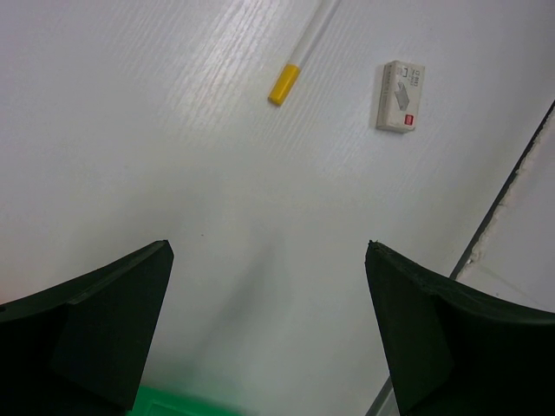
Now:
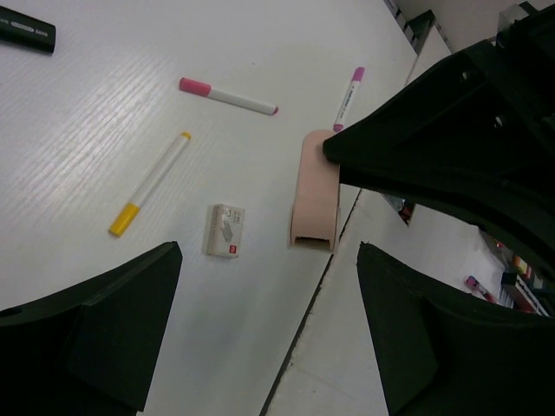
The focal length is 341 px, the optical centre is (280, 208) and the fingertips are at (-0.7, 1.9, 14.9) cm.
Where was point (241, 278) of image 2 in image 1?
[416, 157]
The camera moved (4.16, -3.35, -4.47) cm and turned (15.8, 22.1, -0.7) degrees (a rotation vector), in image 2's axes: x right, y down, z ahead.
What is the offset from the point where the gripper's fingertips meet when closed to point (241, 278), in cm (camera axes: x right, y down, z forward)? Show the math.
Match in image 1: (416, 157)
Lens distortion: small
Without the rotation = (416, 157) rotated by (-15.8, -22.1, 0.7) degrees = (277, 254)
Disparity in x = 277 - 241 = 36 px
Pixels from centre = 277 - 280 = -3 px
Depth = (focal length · move right - pixels from centre · move ahead) / disparity = (341 · 4.16 - (-3) · (-4.47)) / 36 = (1418.56 - 13.41) / 36 = 1405.15 / 36 = 39.0 cm
Right of the camera = (x - centre x) · depth / focal length = (241 - 280) · 39.0 / 341 = -4.5 cm
Down from the camera = (y - centre y) · depth / focal length = (278 - 208) · 39.0 / 341 = 8.0 cm
From the fingertips = (right, down, depth) - fingertips = (-4.5, 8.0, 39.0) - (-0.7, 1.9, 14.9) = (-3.8, 6.1, 24.1) cm
Is that point where the fingertips would close? no
